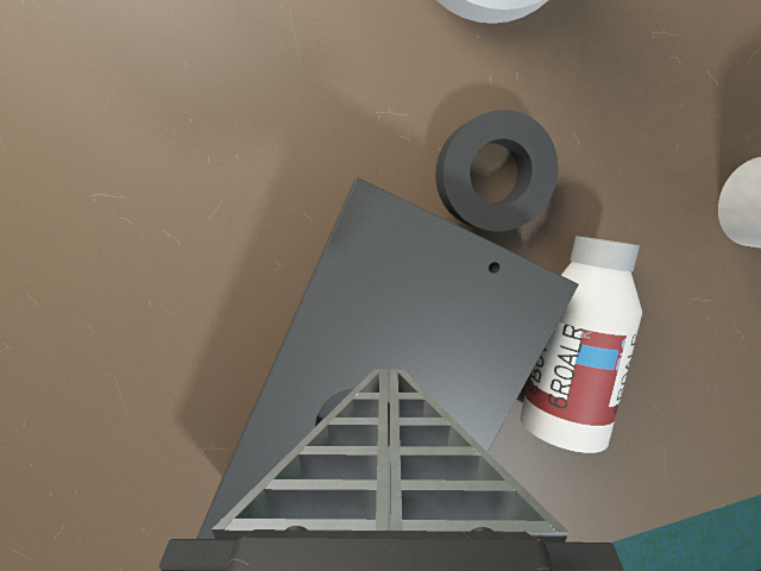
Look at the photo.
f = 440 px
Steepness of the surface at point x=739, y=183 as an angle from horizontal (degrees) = 90°
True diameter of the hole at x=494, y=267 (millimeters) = 5 mm
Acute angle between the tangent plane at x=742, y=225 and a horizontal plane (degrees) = 90°
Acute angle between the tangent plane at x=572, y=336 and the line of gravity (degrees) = 45°
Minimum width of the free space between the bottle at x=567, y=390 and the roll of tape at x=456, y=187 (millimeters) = 23 mm
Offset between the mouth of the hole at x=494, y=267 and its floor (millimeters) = 8 mm
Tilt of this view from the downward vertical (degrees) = 13°
